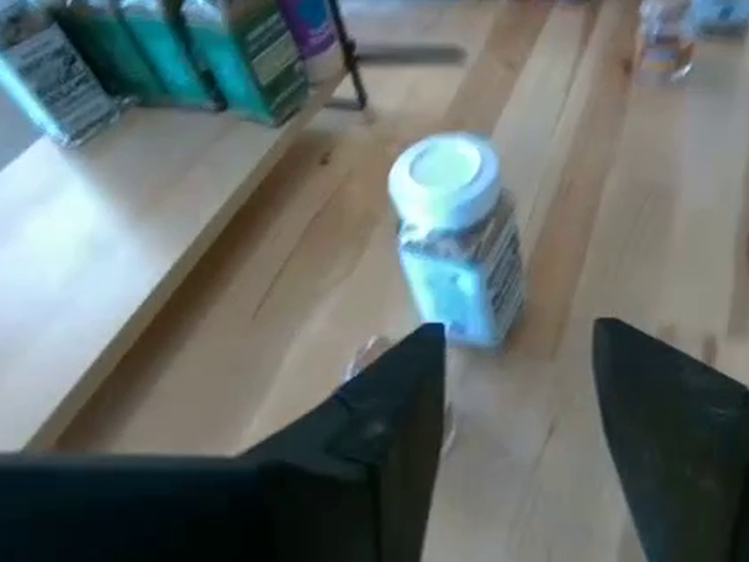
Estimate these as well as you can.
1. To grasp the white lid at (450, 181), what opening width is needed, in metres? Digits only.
0.043
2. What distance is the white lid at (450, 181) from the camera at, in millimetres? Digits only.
225
